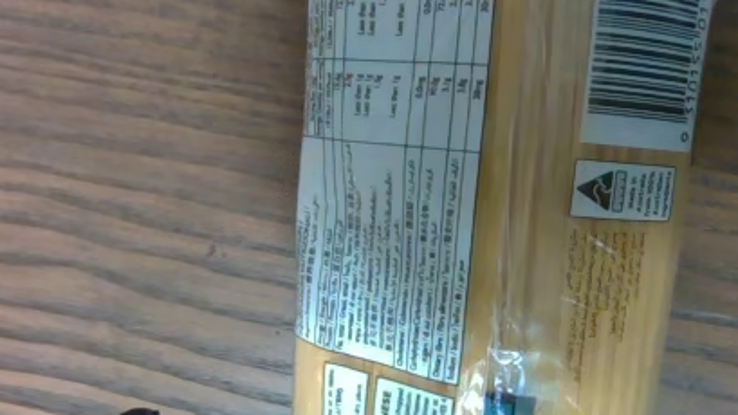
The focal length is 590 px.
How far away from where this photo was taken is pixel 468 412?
0.389ft

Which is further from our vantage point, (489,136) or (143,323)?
(143,323)

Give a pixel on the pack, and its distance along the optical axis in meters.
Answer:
(480, 221), 0.113 meters

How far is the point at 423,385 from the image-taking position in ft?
0.40

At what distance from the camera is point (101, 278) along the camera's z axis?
176 millimetres

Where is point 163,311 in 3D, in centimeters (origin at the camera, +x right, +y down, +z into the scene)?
(-5.7, 3.0, 17.3)

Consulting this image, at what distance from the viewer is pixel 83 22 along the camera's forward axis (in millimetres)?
169

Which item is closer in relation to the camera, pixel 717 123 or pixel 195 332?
pixel 717 123

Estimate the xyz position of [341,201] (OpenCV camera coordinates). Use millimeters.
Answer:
(-5, -1, 126)

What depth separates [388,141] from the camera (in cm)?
11.9

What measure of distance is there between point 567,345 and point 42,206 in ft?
0.49

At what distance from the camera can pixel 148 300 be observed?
0.569 ft

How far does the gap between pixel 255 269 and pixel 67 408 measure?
0.242ft

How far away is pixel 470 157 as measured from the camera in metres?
0.11

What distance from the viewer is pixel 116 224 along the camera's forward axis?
173 mm

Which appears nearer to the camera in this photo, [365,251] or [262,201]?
[365,251]

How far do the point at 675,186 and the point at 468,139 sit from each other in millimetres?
45
